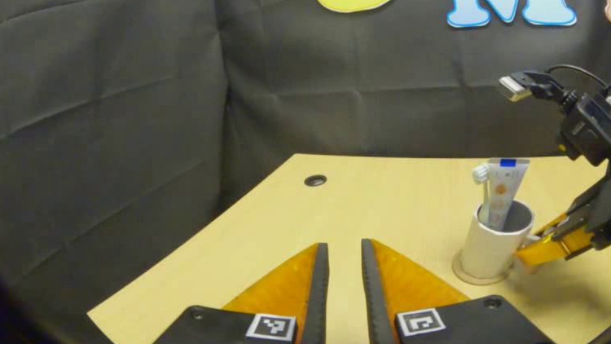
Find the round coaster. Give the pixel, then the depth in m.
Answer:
(469, 278), 0.316 m

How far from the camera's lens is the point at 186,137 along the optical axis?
3.058ft

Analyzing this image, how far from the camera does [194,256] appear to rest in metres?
0.518

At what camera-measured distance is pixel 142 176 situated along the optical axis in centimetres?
81.8

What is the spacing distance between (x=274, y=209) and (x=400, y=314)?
59.5 cm

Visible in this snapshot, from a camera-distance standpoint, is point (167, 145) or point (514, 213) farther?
point (167, 145)

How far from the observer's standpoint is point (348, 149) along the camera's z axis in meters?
0.859

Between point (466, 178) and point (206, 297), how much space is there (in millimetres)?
667

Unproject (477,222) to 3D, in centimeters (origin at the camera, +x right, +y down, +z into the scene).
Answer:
(22.4, 8.7, 28.8)

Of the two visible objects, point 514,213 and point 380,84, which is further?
point 380,84

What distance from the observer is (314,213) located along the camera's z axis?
60.9 cm

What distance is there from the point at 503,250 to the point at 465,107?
1.698ft

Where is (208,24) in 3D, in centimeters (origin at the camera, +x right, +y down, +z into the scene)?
(-42.3, -65.7, 86.0)

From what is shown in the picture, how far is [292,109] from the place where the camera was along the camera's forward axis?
895mm

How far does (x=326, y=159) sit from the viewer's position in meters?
0.882

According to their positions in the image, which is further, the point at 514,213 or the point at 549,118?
the point at 549,118

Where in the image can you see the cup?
(494,243)

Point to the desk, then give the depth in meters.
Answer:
(384,198), 0.606 meters

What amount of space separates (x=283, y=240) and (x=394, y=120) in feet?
1.649

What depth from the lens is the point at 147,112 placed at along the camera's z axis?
0.777 m
